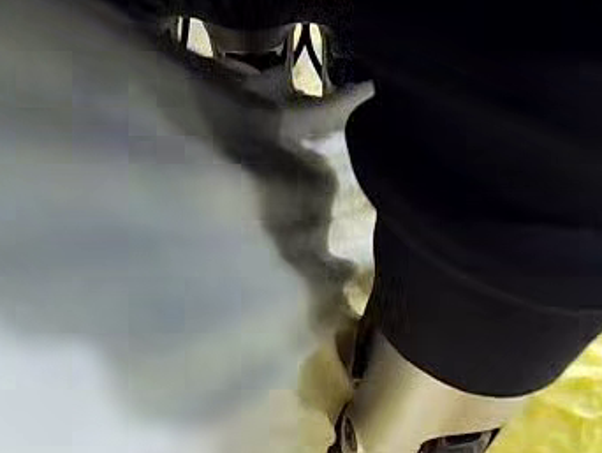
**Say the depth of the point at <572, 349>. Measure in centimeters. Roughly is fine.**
About 7 cm.

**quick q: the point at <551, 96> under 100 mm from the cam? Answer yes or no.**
Yes.

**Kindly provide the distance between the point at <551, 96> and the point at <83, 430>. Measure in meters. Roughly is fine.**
About 0.08 m.

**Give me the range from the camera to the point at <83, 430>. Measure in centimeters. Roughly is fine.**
About 9 cm.

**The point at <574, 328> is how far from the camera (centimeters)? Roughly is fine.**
About 7 cm.

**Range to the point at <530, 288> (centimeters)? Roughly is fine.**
About 6 cm.

